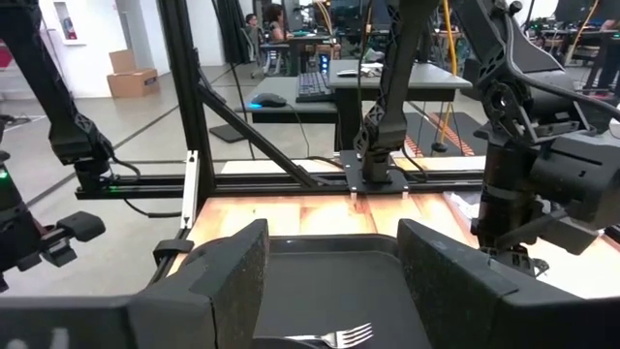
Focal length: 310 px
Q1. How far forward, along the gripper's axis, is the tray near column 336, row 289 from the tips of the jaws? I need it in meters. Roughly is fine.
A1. 0.26m

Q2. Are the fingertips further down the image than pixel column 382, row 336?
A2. no

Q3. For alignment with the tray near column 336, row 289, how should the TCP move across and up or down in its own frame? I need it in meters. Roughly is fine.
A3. right by 0.03m; down by 0.25m

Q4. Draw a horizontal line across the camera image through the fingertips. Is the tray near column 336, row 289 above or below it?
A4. below

